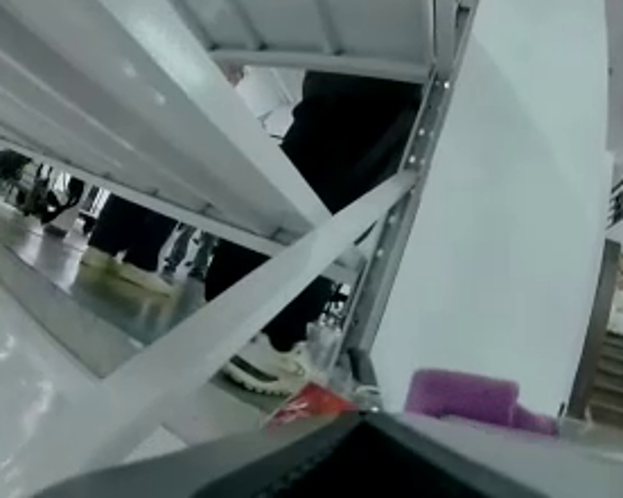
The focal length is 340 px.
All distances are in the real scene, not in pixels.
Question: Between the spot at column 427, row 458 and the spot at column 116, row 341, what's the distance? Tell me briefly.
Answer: About 29.1 in apart.

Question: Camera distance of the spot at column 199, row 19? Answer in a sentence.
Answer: The spot at column 199, row 19 sits about 27.6 in away.

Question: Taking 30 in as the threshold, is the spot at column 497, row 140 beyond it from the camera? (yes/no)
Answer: no

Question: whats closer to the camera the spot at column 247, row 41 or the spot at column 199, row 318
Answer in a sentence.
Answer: I'd say the spot at column 199, row 318.

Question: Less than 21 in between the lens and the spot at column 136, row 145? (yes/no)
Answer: yes

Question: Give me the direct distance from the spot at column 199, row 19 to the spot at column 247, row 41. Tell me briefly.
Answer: Roughly 5.2 in.

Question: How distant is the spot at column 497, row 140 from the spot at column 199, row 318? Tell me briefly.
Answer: 15.0 in or so.

